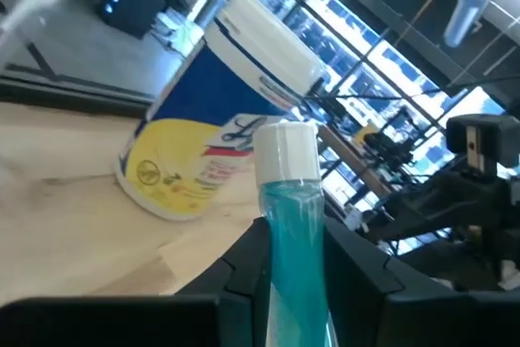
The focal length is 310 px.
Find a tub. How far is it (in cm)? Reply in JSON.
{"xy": [219, 125], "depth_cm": 26.9}
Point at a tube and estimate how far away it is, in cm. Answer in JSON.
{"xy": [294, 240], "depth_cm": 9.5}
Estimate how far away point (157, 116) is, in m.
0.28
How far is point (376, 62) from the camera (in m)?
4.33
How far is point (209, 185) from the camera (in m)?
0.31
